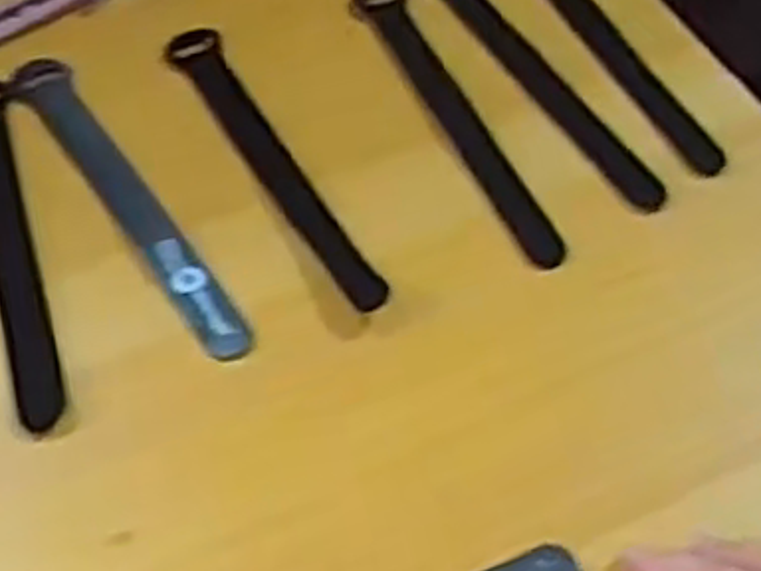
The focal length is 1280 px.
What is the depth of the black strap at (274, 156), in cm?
56.4
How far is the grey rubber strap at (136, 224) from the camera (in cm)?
54.8
